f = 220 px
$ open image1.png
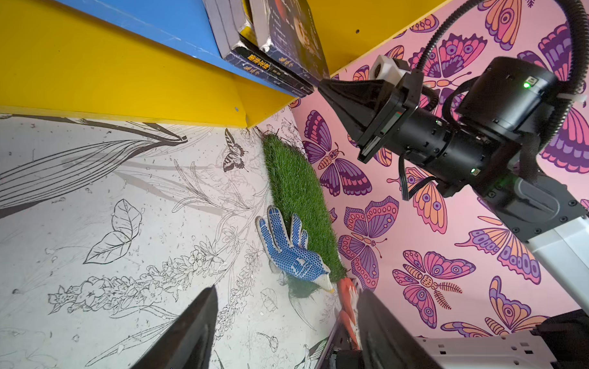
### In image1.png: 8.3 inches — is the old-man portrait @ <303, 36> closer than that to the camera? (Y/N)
N

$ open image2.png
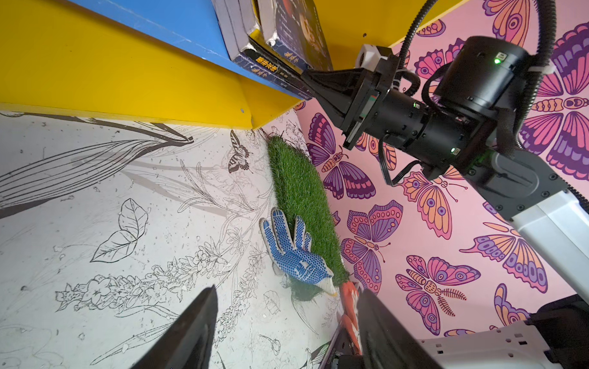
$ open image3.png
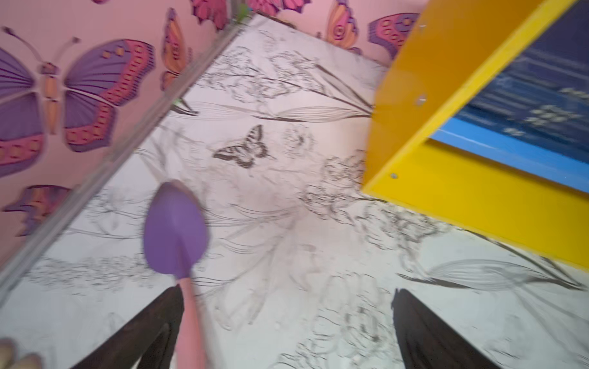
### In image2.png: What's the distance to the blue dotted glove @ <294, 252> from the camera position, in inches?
16 inches

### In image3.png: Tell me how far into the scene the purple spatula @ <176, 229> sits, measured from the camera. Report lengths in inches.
10 inches

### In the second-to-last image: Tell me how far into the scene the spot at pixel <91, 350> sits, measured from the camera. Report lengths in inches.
7 inches

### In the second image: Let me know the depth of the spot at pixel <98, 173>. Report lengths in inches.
9 inches

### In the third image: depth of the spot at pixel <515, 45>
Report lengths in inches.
5 inches

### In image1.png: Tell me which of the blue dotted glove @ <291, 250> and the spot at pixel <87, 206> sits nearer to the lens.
The spot at pixel <87, 206>

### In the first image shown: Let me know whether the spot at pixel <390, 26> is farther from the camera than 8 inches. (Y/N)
Y

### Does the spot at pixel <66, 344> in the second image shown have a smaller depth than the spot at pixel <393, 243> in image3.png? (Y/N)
Y

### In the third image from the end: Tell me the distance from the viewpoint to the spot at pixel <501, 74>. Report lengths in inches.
9 inches

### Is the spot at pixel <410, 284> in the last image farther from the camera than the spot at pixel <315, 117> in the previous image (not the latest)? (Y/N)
N

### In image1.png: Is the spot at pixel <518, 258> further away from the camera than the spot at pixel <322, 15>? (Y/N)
Y

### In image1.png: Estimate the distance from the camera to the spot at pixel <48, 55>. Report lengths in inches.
8 inches

